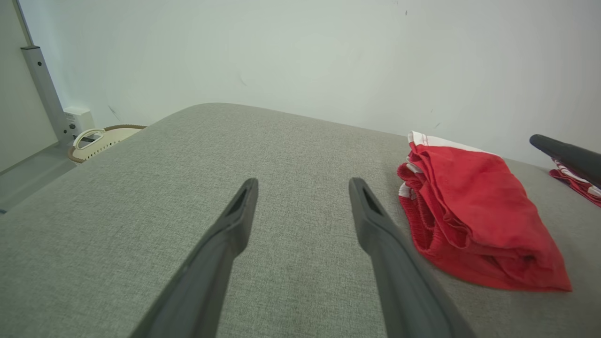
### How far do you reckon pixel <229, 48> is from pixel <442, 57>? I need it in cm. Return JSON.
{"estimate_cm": 50.8}

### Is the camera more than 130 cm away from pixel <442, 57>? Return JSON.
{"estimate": false}

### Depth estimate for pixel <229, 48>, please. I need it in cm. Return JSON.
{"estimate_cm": 56.9}

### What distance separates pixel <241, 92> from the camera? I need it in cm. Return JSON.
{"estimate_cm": 61.7}

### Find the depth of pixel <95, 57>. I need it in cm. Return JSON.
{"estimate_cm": 62.7}

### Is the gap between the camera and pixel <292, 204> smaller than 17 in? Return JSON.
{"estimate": true}

